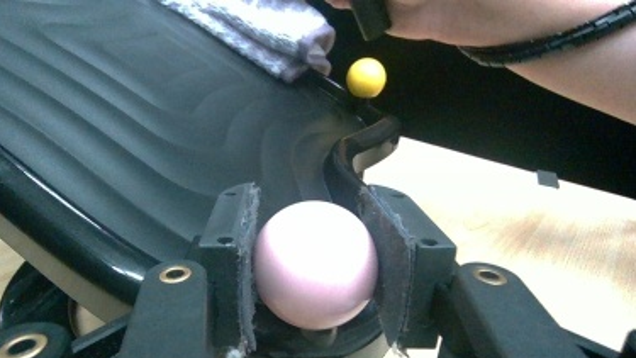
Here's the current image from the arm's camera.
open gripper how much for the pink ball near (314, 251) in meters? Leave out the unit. 0.031
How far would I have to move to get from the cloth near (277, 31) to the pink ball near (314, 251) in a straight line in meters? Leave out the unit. 0.244
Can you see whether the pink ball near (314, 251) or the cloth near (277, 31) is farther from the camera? cloth
